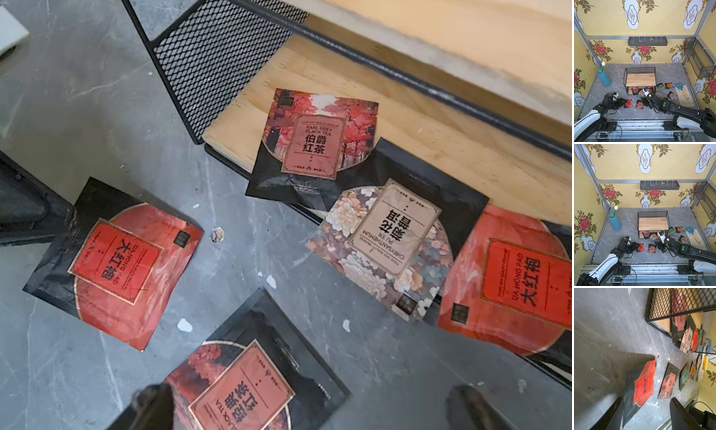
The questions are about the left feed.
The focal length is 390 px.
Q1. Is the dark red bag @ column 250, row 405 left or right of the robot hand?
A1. left

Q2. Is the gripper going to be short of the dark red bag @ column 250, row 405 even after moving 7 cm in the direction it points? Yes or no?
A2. yes

